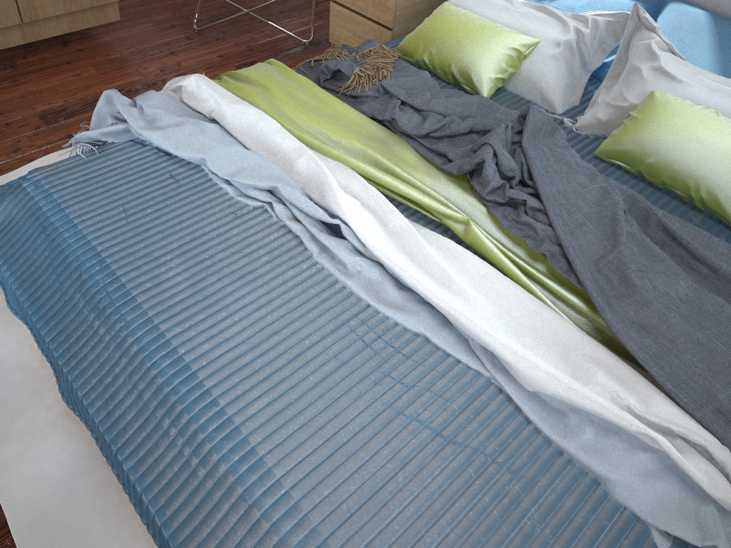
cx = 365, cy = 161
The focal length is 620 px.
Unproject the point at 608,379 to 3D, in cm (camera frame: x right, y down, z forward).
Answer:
(49, 44, 125)

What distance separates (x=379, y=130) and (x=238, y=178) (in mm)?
467

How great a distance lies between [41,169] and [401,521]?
54.4 inches

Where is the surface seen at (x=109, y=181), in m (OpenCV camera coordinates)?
(-0.73, 0.06, 1.77)

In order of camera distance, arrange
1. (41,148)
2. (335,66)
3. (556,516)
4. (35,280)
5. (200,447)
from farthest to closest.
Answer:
(41,148) → (335,66) → (35,280) → (200,447) → (556,516)

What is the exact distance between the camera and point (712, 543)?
1040 millimetres

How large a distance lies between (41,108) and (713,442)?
257 centimetres

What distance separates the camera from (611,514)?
1110 mm

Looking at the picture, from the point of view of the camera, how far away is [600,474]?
114 centimetres

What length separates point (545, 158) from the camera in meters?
1.70

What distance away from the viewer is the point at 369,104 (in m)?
2.04

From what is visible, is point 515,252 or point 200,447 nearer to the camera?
point 200,447

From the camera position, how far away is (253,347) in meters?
1.35

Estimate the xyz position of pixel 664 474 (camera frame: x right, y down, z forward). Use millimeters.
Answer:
(537, 564, 1119)

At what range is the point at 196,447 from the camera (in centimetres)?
119

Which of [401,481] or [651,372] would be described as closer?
[401,481]

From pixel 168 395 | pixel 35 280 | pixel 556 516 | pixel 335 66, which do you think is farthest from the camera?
pixel 335 66

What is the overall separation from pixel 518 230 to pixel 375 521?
0.76m

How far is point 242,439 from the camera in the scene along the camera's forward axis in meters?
1.18

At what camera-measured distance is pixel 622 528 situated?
109 cm

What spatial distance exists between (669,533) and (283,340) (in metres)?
0.80

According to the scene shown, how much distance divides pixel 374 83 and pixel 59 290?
1.16 m

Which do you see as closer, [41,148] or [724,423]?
[724,423]
